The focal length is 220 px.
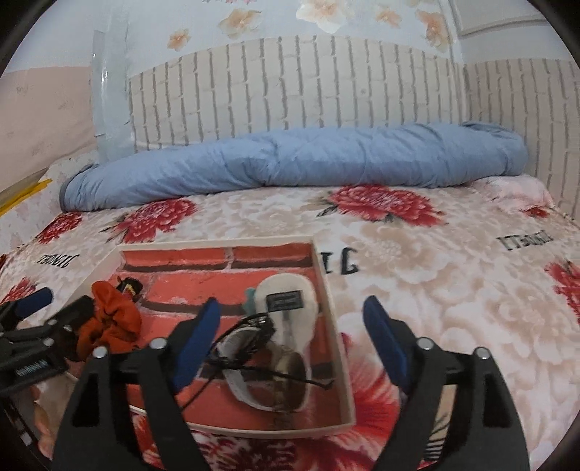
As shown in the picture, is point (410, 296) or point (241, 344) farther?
point (410, 296)

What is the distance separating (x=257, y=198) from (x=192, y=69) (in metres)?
0.842

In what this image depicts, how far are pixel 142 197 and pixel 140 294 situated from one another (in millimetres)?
498

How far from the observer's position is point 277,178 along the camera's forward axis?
0.598 metres

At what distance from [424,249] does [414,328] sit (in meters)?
0.147

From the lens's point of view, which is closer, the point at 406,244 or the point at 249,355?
the point at 249,355

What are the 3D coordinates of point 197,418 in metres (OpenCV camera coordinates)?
(-0.073, 0.141, 0.120)

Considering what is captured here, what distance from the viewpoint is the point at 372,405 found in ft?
0.430

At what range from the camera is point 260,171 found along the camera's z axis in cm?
59.3

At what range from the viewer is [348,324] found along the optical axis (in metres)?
0.211

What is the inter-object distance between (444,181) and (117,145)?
1.540 metres

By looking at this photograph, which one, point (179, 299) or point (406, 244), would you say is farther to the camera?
point (406, 244)

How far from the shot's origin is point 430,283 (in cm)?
23.7

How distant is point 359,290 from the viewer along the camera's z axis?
0.251 m

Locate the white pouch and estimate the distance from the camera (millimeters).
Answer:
(286, 301), 191 millimeters

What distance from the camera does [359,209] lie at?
1.494 feet

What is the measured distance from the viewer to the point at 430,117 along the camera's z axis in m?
0.870

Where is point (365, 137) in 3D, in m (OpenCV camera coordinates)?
(0.236, -0.316, 0.625)
